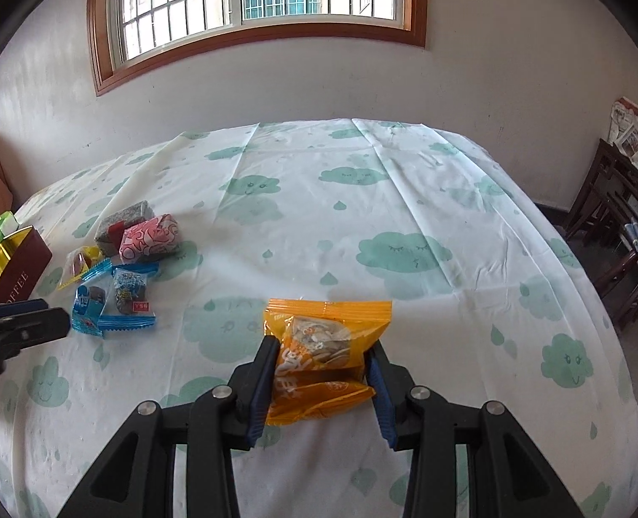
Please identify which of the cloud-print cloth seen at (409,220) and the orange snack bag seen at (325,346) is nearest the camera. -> orange snack bag
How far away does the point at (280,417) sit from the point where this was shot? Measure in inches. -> 3.5
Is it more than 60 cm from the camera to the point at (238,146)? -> nope
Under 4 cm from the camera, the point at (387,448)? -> nope
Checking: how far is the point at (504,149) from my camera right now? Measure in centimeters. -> 101.5
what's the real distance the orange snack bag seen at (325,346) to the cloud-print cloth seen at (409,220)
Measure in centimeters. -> 15.4
